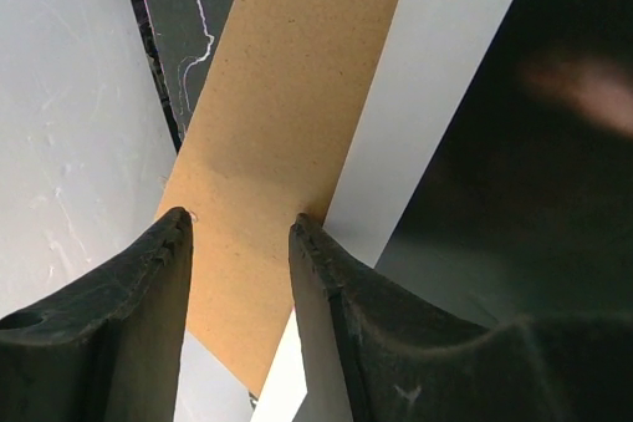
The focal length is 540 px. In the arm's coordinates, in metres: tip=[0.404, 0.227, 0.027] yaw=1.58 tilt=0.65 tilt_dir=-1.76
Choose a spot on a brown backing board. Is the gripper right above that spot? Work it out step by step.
Brown backing board: pixel (282, 98)
Going straight down, the gripper lands at: (263, 198)
Error right in the image ~ 0.005 m
Error up in the image ~ 0.038 m
Image right, in the arm's axes = (cos(yaw), sin(yaw)) = (cos(1.58), sin(1.58)) = (-0.009, 1.000)
Image up, in the arm's axes = (-sin(yaw), cos(yaw)) = (-1.000, -0.009)
Move = error right * image right + error up * image up = 0.005 * (-0.009, 1.000) + 0.038 * (-1.000, -0.009) = (-0.038, 0.005) m
Target = tip + move = (0.404, 0.227) + (-0.038, 0.005) = (0.366, 0.232) m
Length of the move = sqrt((-0.038)**2 + 0.005**2) = 0.038 m
Lined up (within 0.02 m)? 0.038 >= 0.02, so no
